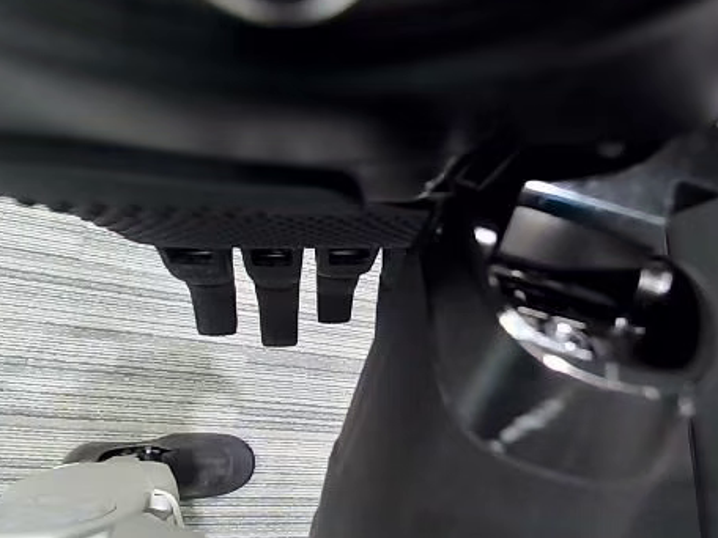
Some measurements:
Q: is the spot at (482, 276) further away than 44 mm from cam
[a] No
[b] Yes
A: [b]
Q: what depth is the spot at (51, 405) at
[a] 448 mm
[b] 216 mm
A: [a]
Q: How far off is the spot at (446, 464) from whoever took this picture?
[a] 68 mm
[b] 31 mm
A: [a]
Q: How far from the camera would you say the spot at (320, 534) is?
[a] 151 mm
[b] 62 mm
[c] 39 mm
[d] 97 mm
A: [d]
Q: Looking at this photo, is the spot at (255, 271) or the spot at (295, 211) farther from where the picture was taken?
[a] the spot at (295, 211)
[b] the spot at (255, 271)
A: [b]
